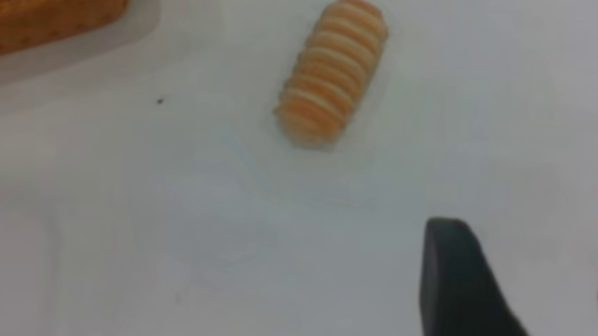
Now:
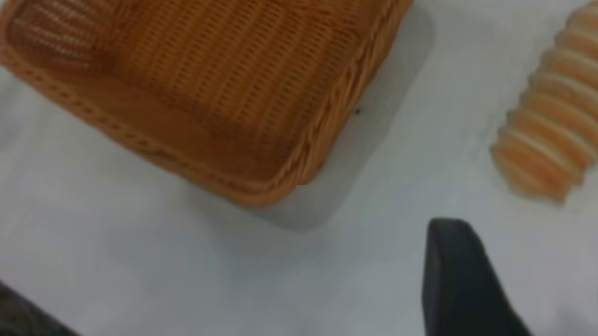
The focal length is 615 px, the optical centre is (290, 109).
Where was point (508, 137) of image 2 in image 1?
[286, 96]
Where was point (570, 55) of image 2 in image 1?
[325, 33]
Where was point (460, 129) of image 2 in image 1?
[250, 105]
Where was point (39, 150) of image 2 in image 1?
out of view
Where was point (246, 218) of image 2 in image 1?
[55, 204]
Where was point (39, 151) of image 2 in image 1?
out of view
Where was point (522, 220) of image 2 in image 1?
[305, 167]
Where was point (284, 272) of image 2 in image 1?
[98, 245]
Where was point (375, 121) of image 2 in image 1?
[177, 107]
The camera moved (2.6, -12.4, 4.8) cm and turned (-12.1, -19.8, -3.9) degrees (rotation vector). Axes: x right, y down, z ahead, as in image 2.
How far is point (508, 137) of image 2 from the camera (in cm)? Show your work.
Same point in image 1: (286, 96)
Lens distortion: small
Without the rotation = (286, 96) rotated by (12.1, 19.8, 3.9) degrees = (516, -35)
Disparity in y = -35 - 137 = -172 px
Pixels from centre = -35 - 109 = -144 px
Depth = (focal length * move down - pixels from centre * move ahead) / disparity = (615 * (-12.4) - (-144) * 4.8) / (-172) = (-7626 - (-691.2)) / (-172) = -6934.8 / (-172) = 40.3 cm
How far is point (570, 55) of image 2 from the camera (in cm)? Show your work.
Same point in image 1: (325, 33)
Lens distortion: small
Without the rotation = (325, 33) rotated by (12.1, 19.8, 3.9) degrees = (572, -108)
Disparity in y = -108 - 55 = -163 px
Pixels from centre = -108 - 109 = -217 px
Depth = (focal length * move down - pixels from centre * move ahead) / disparity = (615 * (-12.4) - (-217) * 4.8) / (-163) = (-7626 - (-1041.6)) / (-163) = -6584.4 / (-163) = 40.4 cm
